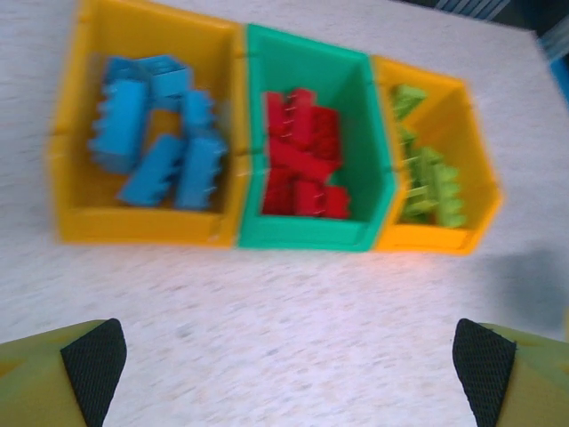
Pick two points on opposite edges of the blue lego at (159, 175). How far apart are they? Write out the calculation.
Physical span ~ 2.7 cm
Edges: (141, 163), (171, 184)
Span in pixels = sqrt((171 - 141)**2 + (184 - 163)**2) = 37 px
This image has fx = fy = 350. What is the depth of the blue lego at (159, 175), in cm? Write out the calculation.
Distance from the camera = focal length * physical span / span in pixels = 350 * 2.7 / 37 = 25.5 cm
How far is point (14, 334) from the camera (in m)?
0.226
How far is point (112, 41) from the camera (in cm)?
26.4
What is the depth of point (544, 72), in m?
0.595
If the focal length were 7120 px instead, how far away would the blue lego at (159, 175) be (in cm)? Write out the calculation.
Distance from the camera = focal length * physical span / span in pixels = 7120 * 2.7 / 37 = 519.6 cm
